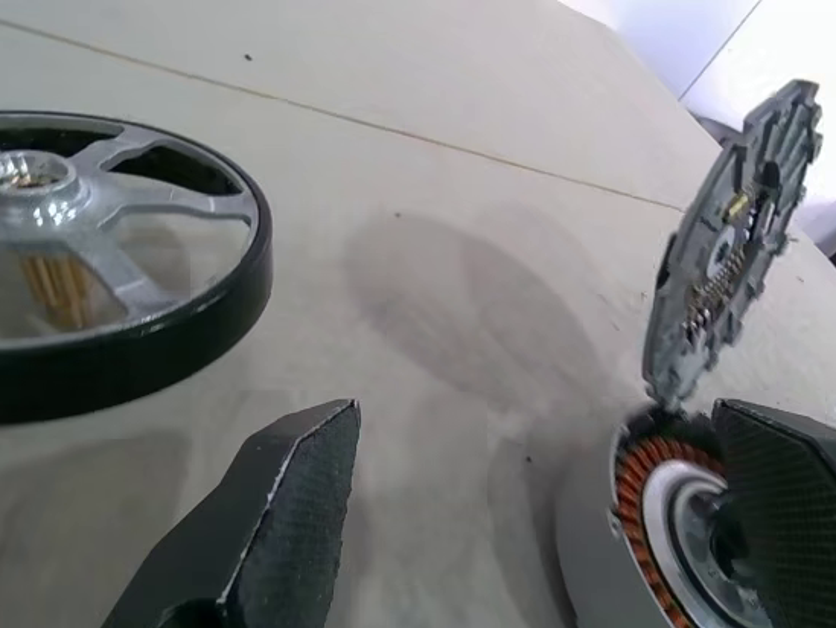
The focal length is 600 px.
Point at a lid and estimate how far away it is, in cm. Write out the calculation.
Position in the image: (730, 237)
Endpoints: (650, 392), (810, 82)
Size in pixels = √((810 - 650)² + (392 - 82)²) = 349 px
Actual size ≈ 8.8 cm
Distance = focal length · actual size / size in pixels = 600 · 8.8 / 349 = 15.1 cm
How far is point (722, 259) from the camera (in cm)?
16.1
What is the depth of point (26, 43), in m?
0.183
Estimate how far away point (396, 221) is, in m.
0.231
